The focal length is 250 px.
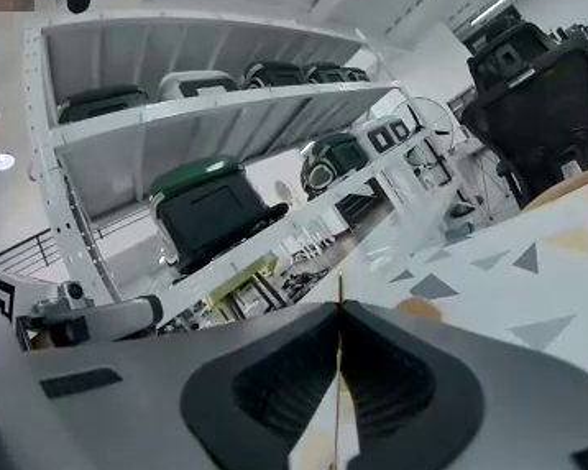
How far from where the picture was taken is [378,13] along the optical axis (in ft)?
8.393

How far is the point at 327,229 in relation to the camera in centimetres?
426.8

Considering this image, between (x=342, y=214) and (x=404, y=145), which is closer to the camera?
(x=404, y=145)

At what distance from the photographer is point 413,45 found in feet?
12.019

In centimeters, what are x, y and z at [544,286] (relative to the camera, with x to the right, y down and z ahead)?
(30.7, 8.7, 22.1)

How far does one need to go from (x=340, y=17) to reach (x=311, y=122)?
95.64 inches

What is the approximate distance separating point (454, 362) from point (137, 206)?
1.209 metres

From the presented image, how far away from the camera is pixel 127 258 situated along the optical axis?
545.2 cm

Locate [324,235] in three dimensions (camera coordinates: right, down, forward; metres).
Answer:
(0.518, 0.022, 4.301)

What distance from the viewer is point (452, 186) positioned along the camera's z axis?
4.583 ft

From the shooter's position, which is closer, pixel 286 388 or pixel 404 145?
pixel 286 388

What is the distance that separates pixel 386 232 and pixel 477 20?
5514 millimetres

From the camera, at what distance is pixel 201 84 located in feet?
2.527

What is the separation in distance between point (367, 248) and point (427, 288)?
0.997 metres

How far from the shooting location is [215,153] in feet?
3.489

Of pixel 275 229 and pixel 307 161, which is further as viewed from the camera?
pixel 307 161

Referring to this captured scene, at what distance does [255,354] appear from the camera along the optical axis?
0.077 meters
